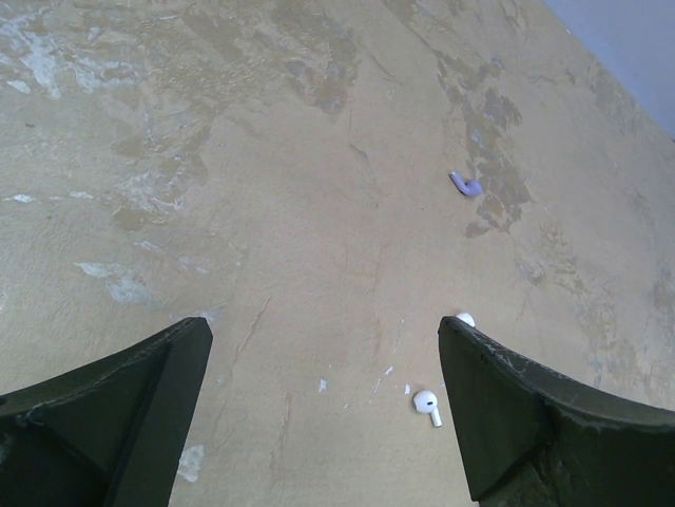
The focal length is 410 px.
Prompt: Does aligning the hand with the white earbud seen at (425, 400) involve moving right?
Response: yep

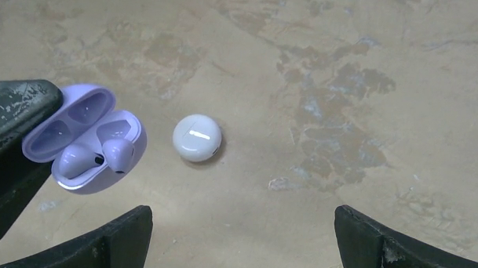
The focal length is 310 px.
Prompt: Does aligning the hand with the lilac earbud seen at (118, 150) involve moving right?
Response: nope

